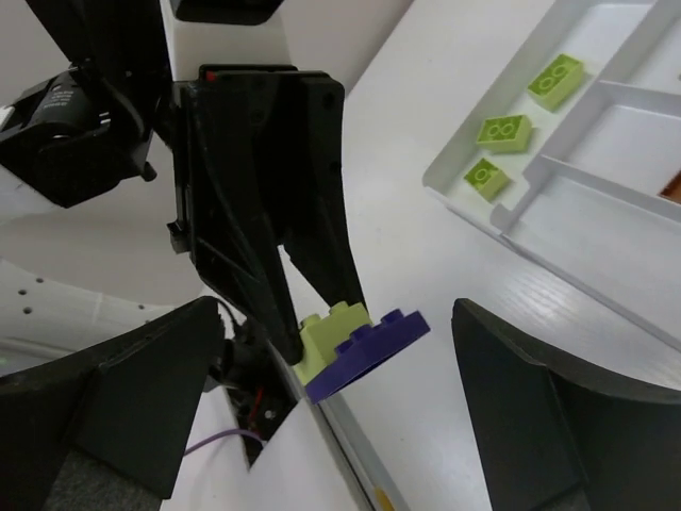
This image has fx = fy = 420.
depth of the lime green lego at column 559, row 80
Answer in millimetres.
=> 415 millimetres
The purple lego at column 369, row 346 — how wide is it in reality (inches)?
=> 0.6 inches
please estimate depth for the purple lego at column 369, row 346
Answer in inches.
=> 5.9 inches
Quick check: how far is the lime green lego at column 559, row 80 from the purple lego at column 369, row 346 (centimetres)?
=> 39.2 centimetres
